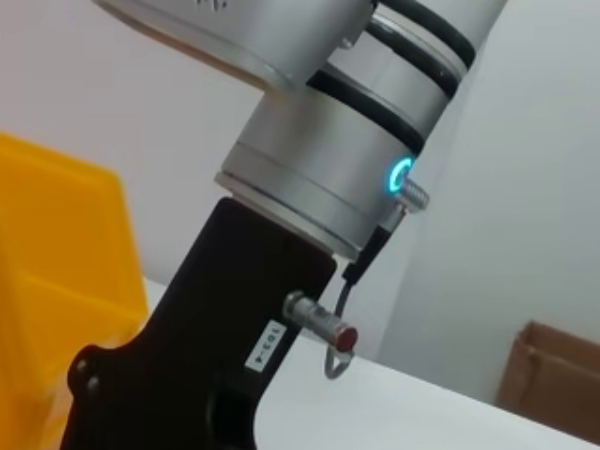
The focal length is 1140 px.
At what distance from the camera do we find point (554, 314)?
2802 mm

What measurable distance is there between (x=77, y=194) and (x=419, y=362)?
94.52 inches

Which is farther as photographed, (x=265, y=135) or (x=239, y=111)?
(x=239, y=111)

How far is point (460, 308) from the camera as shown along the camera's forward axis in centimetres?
283.1

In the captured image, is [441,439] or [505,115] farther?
[505,115]

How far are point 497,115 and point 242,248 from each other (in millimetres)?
2443

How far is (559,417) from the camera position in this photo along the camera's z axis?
2483mm

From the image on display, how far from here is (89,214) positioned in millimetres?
530

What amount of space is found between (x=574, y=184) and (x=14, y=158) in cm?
235.1

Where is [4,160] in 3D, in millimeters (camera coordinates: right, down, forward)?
(-136, -30, 531)

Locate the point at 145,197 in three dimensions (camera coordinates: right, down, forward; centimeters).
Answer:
(-11.7, -2.1, 86.4)

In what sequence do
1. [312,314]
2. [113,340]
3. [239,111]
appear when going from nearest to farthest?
[312,314] → [113,340] → [239,111]

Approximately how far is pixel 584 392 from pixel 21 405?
218.7 cm

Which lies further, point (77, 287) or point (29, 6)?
point (29, 6)

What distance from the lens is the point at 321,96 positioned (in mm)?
361

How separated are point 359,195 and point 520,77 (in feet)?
7.962

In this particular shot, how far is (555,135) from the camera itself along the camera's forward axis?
272.8 cm

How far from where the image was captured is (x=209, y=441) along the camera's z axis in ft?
1.161

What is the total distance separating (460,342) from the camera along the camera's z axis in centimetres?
284.4

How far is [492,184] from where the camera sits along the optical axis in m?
2.769

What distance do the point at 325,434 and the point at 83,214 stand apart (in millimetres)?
200

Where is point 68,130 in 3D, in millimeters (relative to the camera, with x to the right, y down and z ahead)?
(-174, -71, 865)

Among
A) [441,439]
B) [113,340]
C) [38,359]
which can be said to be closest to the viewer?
[38,359]
